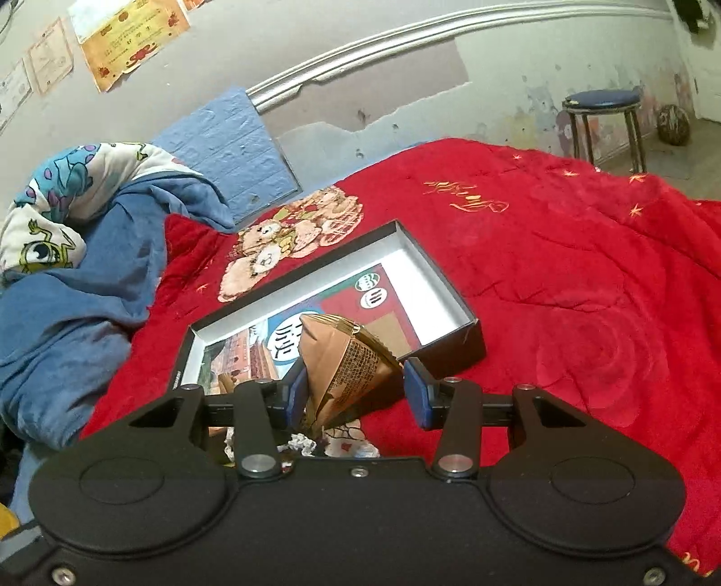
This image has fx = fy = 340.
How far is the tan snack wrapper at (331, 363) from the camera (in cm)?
14.5
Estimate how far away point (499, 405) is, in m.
0.084
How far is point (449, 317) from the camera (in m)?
0.294
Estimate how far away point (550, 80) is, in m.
1.035
